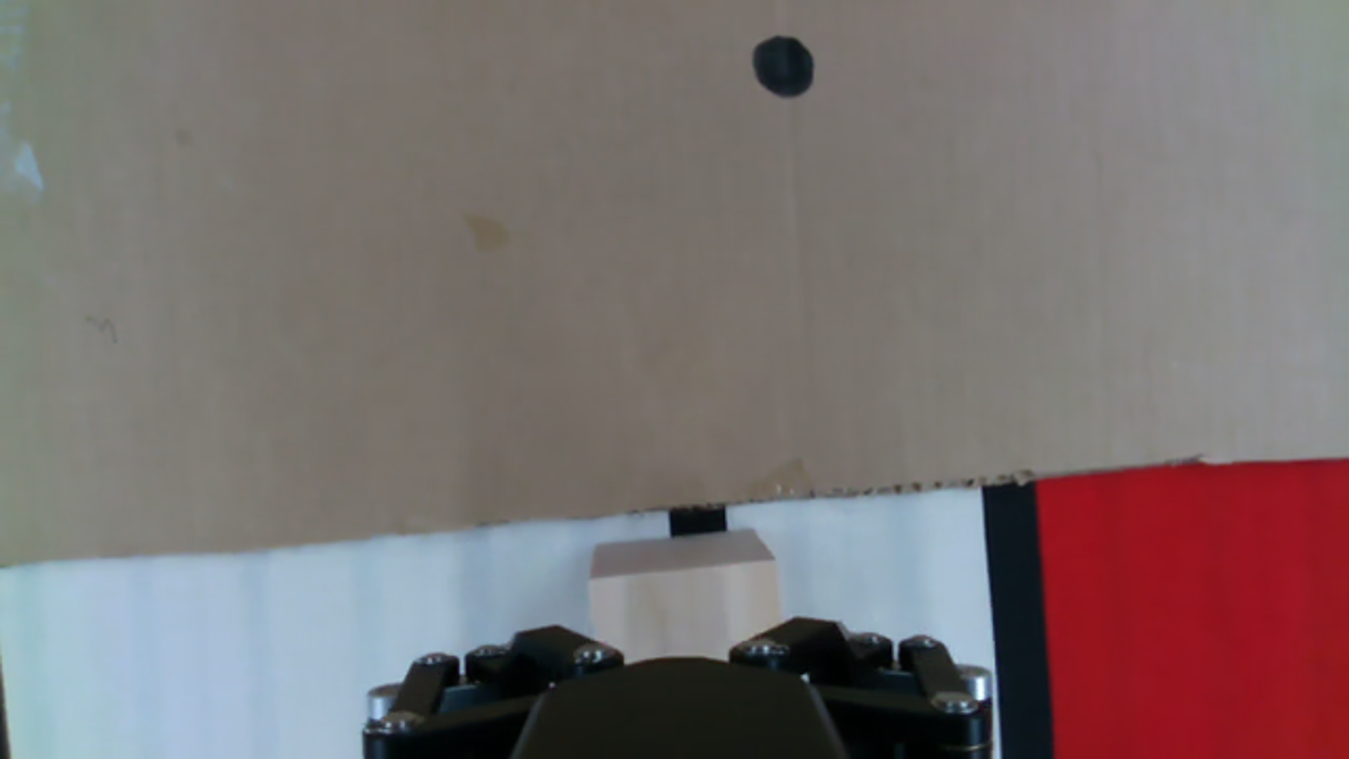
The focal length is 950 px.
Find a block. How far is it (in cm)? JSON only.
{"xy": [686, 599], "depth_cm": 30.0}
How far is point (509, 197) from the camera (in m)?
0.342
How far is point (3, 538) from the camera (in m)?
0.339
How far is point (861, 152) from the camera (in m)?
0.347
